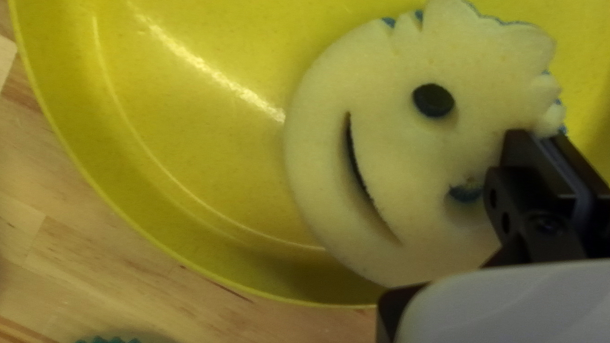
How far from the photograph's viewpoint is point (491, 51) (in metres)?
0.144

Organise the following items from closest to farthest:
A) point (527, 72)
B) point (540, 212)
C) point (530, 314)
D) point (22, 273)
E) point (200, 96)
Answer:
1. point (530, 314)
2. point (540, 212)
3. point (527, 72)
4. point (200, 96)
5. point (22, 273)

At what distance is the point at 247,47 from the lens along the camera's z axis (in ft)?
0.654

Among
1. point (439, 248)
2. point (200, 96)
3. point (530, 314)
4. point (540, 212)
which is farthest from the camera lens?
point (200, 96)

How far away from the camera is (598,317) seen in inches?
2.69

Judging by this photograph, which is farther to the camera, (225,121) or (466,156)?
(225,121)

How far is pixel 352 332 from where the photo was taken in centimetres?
25.5

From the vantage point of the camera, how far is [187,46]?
201 mm

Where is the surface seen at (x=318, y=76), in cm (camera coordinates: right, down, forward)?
(0.5, -3.4, 17.3)

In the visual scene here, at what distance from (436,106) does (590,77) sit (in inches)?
3.15

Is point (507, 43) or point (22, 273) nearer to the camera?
point (507, 43)

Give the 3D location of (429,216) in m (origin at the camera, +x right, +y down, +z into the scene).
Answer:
(0.044, 0.016, 0.168)

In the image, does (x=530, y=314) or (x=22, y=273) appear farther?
(x=22, y=273)

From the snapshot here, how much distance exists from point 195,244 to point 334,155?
0.084 metres

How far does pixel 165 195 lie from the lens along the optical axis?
8.78 inches

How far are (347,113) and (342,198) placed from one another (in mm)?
32

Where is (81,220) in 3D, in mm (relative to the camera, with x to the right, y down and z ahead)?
(-107, 23, 240)

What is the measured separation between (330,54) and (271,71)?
1.57 inches

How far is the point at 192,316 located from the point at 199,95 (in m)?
0.120

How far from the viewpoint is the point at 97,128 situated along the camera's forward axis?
0.687ft

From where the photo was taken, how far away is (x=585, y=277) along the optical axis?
75mm

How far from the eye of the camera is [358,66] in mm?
165

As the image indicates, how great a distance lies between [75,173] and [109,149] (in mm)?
31
